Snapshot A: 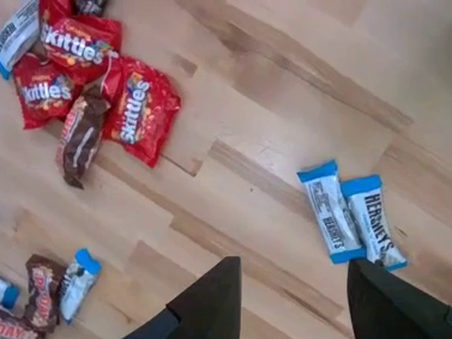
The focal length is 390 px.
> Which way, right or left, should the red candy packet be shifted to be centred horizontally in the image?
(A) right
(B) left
(A)
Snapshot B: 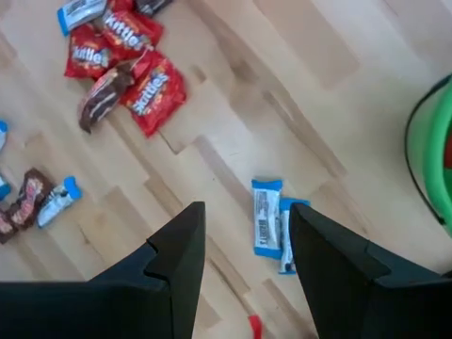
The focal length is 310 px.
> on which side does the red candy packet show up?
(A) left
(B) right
(A)
